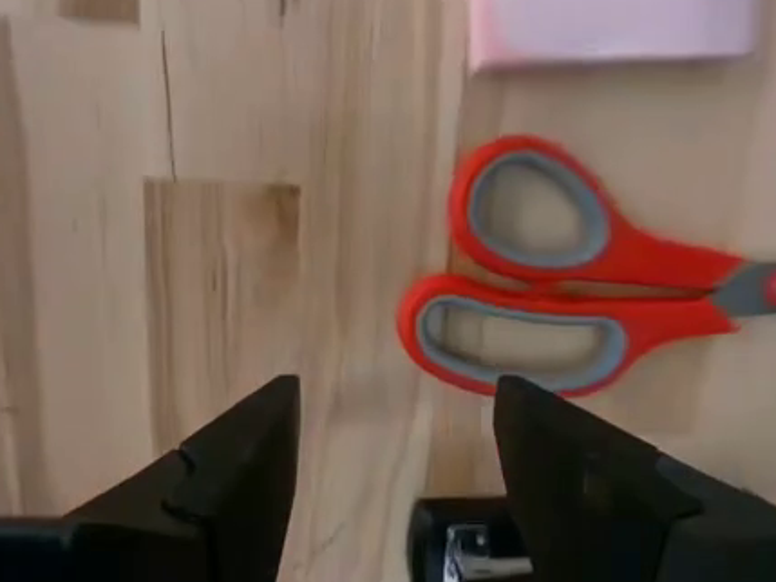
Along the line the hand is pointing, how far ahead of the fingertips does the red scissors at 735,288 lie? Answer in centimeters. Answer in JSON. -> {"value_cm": 6.9}
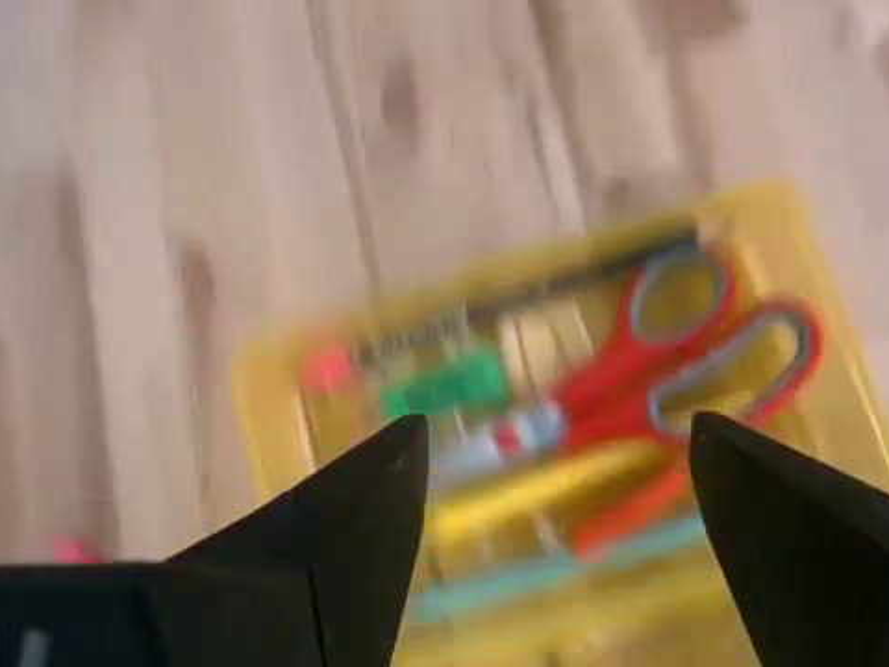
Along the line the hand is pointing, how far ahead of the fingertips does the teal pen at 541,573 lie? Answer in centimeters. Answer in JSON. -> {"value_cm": 8.6}
